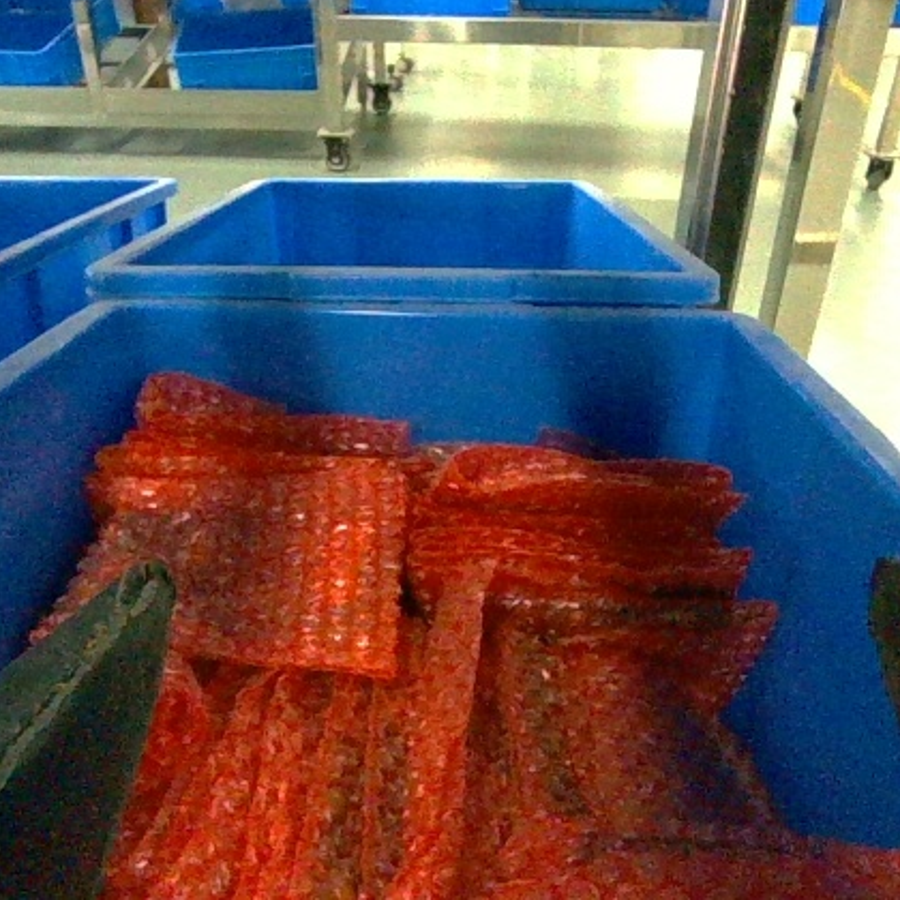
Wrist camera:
From where this photo was taken, how far away is the red bubble-wrap bags at x=444, y=646 (centimetres)?
Answer:
31.1
left/right + up/down from the gripper axis to the red bubble-wrap bags at x=444, y=646
[centimetres] Use signs: + is left and down.
Answer:
(+1.0, +16.2)
